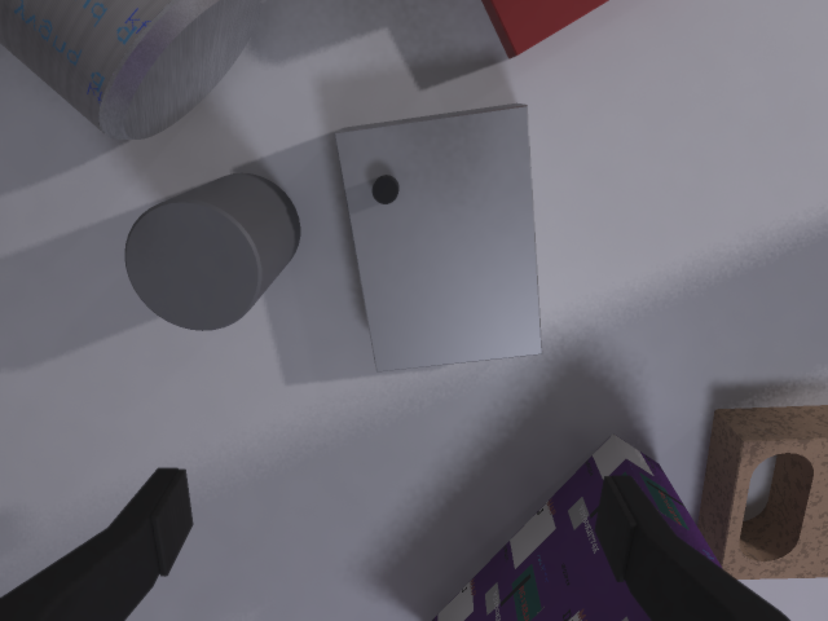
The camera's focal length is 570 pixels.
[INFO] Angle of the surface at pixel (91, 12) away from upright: 89 degrees
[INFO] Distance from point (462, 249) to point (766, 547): 19.6 cm
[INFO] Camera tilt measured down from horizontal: 69 degrees
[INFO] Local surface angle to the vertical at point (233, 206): 0 degrees
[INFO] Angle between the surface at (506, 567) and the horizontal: 90 degrees
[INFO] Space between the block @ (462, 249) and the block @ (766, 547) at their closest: 9.0 cm
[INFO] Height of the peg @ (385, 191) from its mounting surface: 0.7 cm
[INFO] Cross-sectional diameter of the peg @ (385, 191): 0.9 cm
